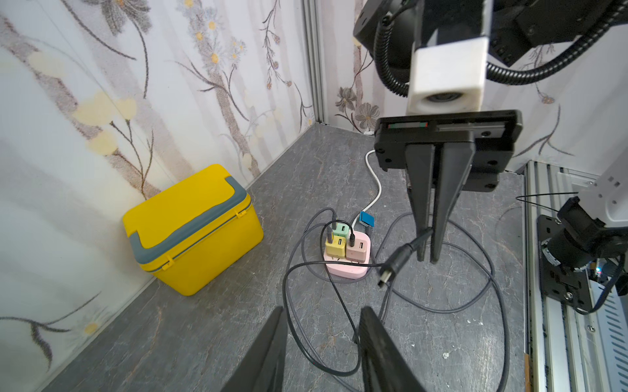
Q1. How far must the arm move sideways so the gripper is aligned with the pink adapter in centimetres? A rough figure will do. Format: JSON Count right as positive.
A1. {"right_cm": 8}

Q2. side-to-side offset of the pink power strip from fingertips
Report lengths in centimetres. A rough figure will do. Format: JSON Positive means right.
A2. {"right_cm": 6}

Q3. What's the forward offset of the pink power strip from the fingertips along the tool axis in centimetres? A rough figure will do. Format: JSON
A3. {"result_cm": 27}

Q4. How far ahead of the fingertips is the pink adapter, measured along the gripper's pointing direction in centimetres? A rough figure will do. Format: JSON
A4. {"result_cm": 28}

